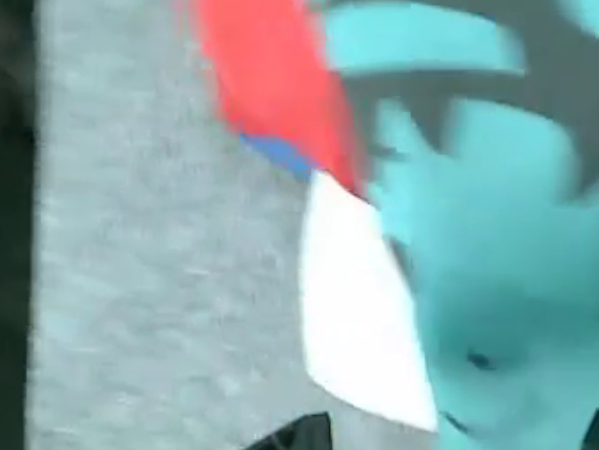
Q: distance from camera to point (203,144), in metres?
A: about 0.321 metres
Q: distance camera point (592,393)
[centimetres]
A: about 14.4 centimetres
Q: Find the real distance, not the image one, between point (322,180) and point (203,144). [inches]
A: about 4.3 inches
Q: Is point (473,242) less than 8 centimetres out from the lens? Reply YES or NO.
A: NO
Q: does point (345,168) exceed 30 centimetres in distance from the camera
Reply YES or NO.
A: NO
